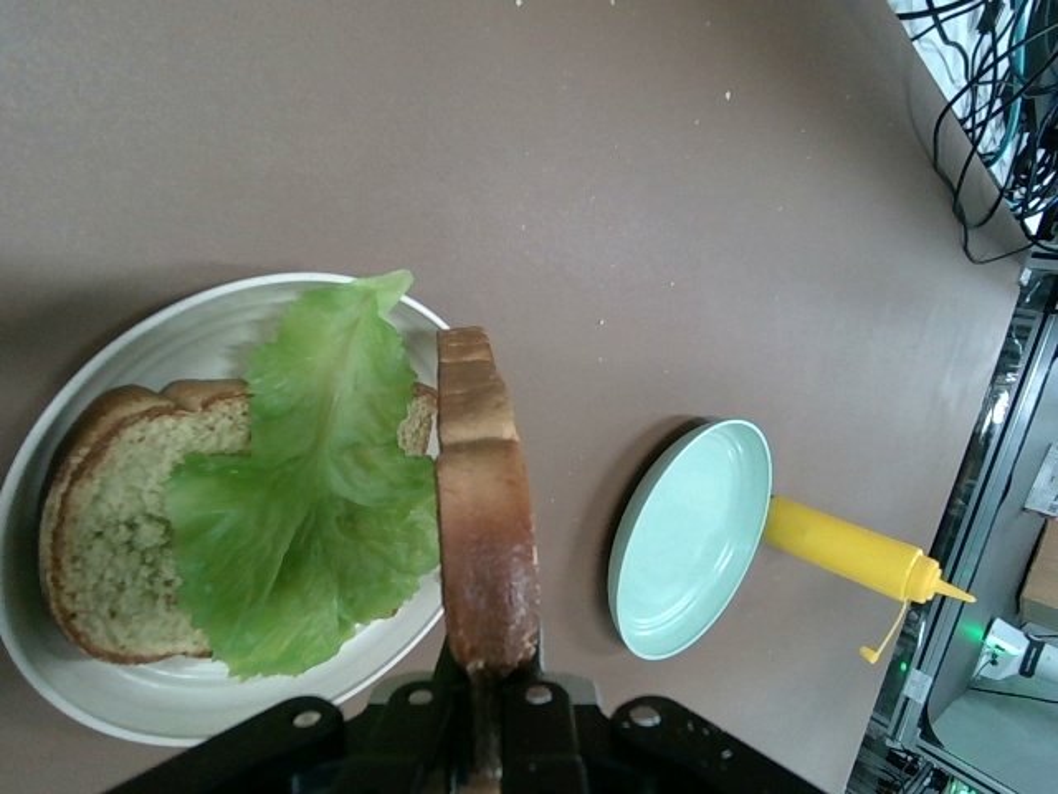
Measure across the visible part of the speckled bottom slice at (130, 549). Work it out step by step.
Physical size ≈ 9.8 cm
Edges: (111, 661), (159, 393)
Apparent size = sqrt((159 - 111)^2 + (661 - 393)^2) = 272 px
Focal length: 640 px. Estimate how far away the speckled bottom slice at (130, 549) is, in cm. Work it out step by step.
Depth = focal length * physical size / apparent size = 640 * 9.8 / 272 = 23.1 cm
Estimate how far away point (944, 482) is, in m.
1.177
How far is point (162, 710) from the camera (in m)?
0.249
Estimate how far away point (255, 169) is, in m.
0.237
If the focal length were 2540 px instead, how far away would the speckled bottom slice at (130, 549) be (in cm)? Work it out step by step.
Depth = focal length * physical size / apparent size = 2540 * 9.8 / 272 = 91.5 cm
